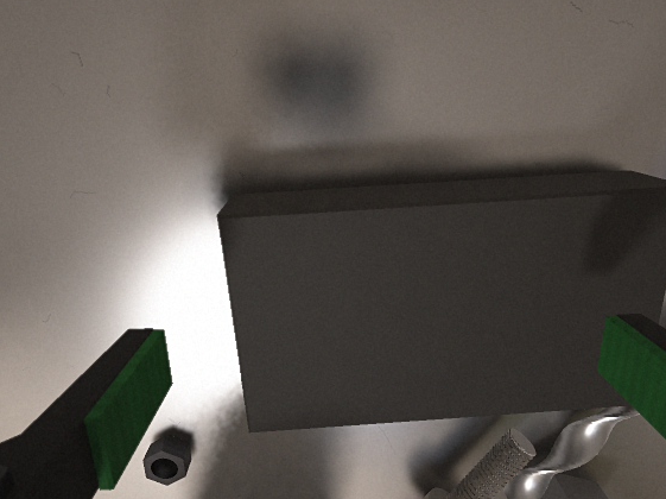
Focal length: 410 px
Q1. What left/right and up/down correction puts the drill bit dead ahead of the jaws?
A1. 7.5 cm right / 5.2 cm down

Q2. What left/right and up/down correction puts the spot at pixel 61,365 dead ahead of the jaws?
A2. 9.5 cm left / 3.0 cm down

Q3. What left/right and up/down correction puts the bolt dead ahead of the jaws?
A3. 4.0 cm right / 6.5 cm down

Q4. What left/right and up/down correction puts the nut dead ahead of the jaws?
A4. 6.6 cm left / 6.9 cm down

